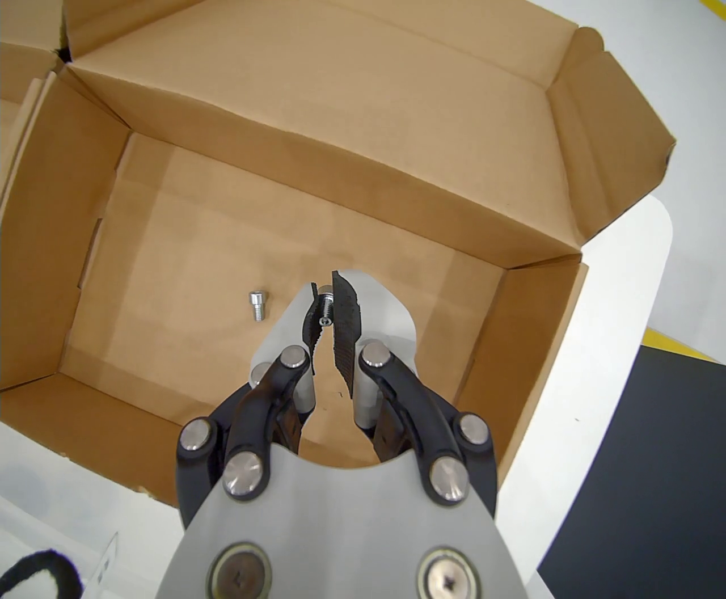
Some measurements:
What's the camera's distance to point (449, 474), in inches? 2.2
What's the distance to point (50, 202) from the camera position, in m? 0.167
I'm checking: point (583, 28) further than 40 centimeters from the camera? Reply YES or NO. NO
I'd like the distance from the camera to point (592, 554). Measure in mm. 221
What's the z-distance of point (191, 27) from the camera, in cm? 16.5
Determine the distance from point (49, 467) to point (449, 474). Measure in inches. 13.4
